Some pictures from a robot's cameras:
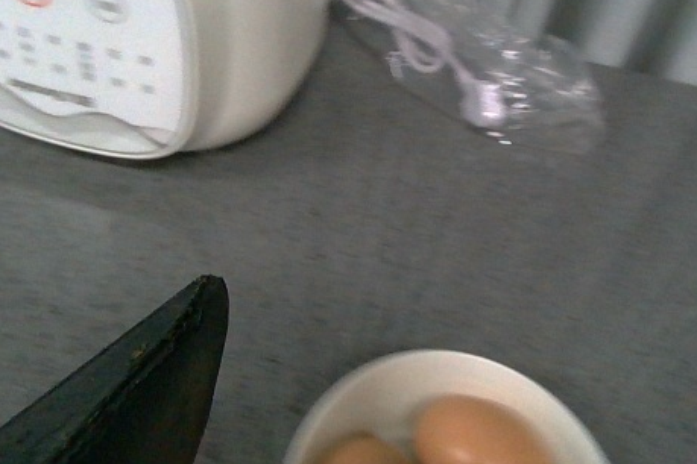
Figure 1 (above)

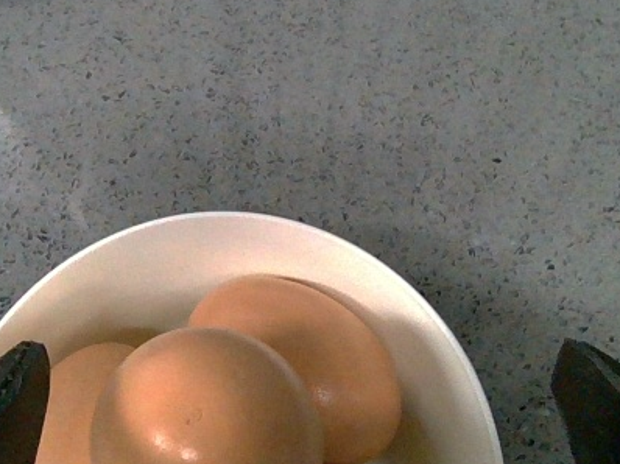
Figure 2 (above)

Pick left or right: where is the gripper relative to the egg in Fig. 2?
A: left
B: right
B
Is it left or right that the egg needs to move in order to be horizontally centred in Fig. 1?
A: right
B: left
B
